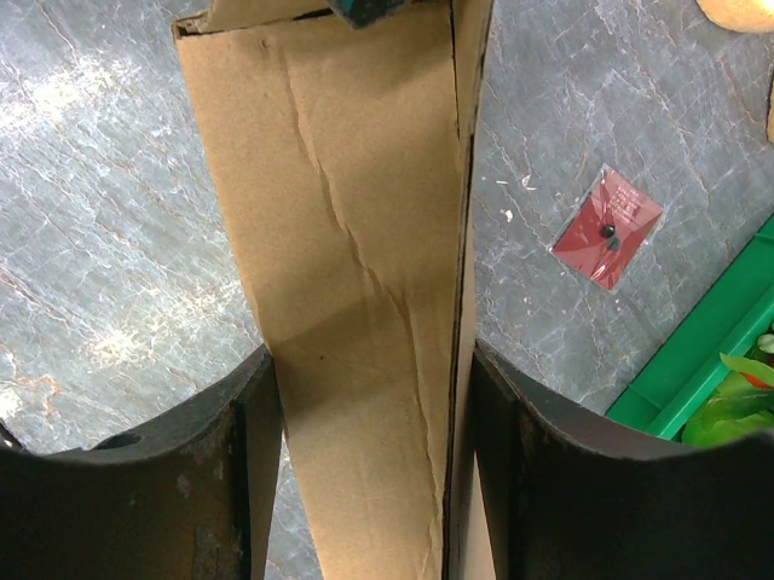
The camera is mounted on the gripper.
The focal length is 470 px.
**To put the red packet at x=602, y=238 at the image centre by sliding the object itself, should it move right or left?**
left

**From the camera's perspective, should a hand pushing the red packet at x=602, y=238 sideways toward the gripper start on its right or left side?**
right

